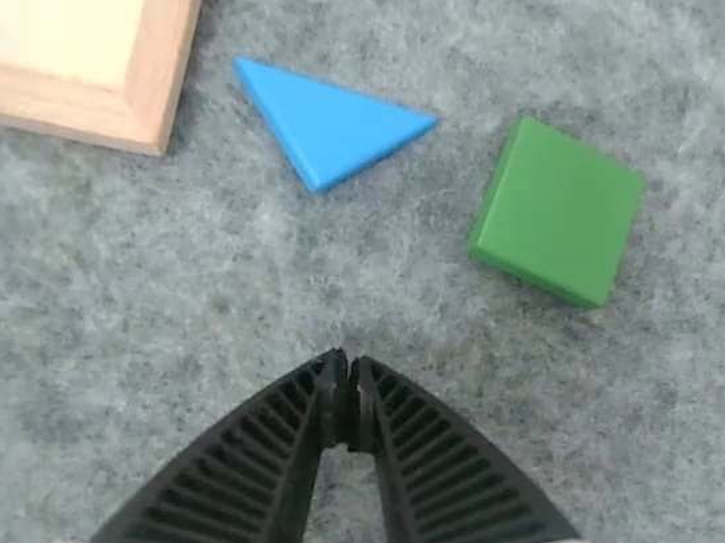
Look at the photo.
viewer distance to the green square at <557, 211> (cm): 14
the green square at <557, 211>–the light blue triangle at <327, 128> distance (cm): 6
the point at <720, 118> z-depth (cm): 16
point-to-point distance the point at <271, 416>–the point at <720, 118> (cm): 14
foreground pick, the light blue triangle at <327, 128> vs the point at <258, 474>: point at <258, 474>
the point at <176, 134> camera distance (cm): 14
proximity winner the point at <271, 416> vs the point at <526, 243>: point at <271, 416>
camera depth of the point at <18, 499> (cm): 13
